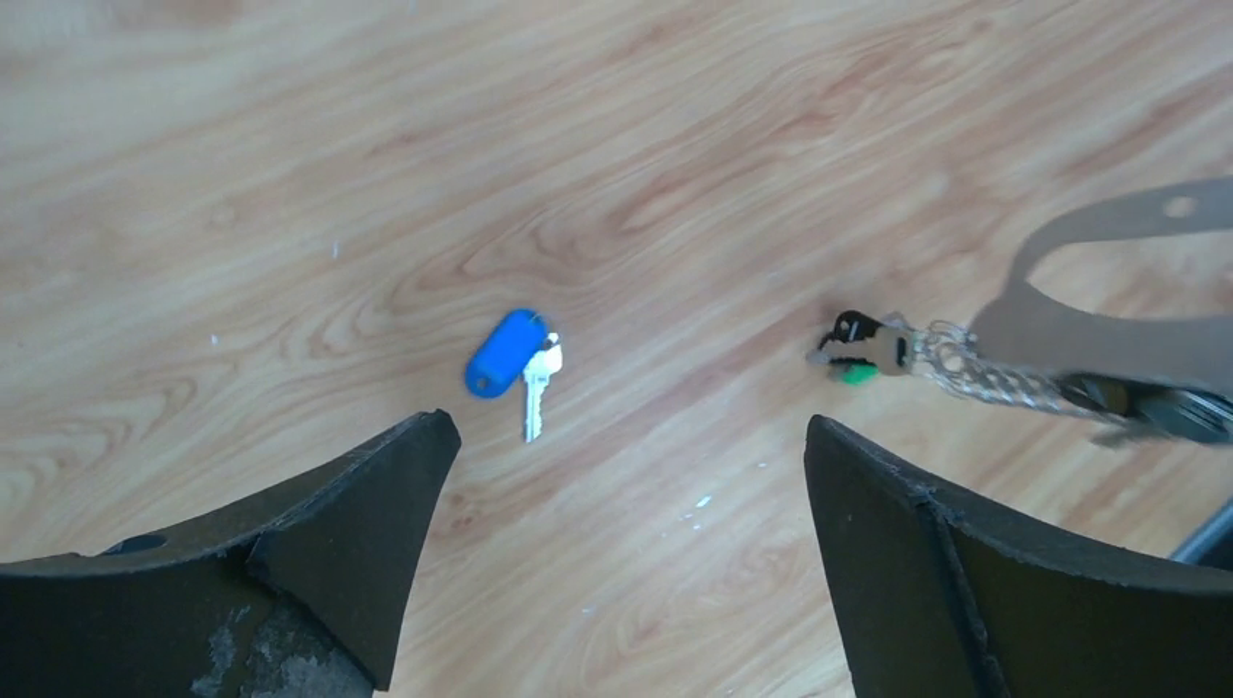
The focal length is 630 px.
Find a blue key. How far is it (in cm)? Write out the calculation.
Position in the image: (515, 341)
Edge pixels: (474, 394), (537, 313)
Apparent span = √((537 − 474)² + (394 − 313)²) = 103 px
True span ≈ 4.9 cm
Depth = focal length × true span ÷ apparent span = 630 × 4.9 ÷ 103 = 30.0 cm
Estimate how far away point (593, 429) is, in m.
0.317
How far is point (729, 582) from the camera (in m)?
0.331
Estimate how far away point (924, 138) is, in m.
0.384
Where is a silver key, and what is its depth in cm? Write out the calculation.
Position in the image: (545, 362)
Edge pixels: (525, 423), (554, 333)
Apparent span = √((554 − 525)² + (423 − 333)²) = 95 px
True span ≈ 4.6 cm
Depth = focal length × true span ÷ apparent span = 630 × 4.6 ÷ 95 = 30.5 cm
